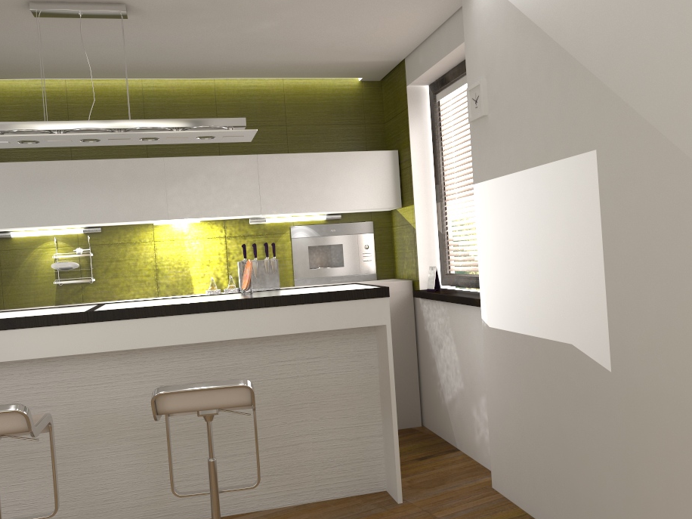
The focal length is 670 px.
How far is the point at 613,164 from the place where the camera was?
2434mm

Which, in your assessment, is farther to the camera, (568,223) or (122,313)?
(122,313)

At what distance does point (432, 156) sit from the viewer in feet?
16.0

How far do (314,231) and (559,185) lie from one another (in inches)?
105

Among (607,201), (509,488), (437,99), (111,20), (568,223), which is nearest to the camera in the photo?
(607,201)

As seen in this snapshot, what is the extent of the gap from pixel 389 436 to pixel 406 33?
2.45 m

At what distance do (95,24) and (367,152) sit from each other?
206 centimetres

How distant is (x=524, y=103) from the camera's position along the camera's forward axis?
119 inches

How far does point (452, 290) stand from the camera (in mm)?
4554

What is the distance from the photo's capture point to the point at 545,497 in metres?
3.06

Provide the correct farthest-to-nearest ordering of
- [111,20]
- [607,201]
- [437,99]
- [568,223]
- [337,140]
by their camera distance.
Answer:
[337,140] > [437,99] > [111,20] > [568,223] > [607,201]

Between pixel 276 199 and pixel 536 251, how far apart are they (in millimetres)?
2304

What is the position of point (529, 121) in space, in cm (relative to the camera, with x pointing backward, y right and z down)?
(-298, 82, -61)

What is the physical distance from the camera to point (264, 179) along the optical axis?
480 centimetres

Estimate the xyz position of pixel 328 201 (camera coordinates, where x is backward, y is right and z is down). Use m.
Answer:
(-4.91, -0.13, -0.43)

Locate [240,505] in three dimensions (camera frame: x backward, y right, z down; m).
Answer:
(-3.48, -0.55, 1.28)

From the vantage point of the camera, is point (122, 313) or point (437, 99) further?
point (437, 99)

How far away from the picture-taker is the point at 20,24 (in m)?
3.62

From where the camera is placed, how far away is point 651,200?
88.6 inches

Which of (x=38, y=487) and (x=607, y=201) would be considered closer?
(x=607, y=201)

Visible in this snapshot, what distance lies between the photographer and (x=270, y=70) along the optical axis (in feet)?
15.9

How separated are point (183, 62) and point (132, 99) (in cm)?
63

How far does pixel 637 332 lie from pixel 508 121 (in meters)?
1.24
